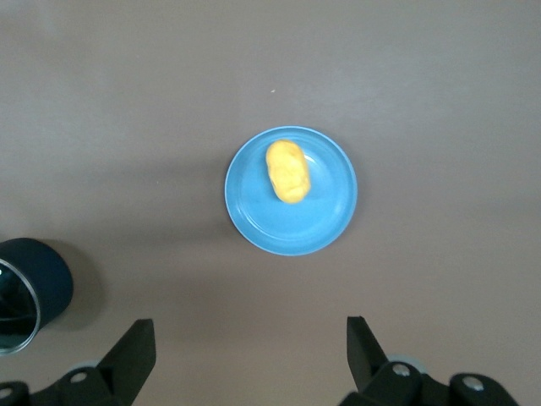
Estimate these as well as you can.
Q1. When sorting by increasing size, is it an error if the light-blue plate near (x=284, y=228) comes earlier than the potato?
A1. yes

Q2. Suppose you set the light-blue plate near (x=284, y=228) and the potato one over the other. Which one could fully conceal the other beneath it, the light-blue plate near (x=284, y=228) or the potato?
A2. the light-blue plate

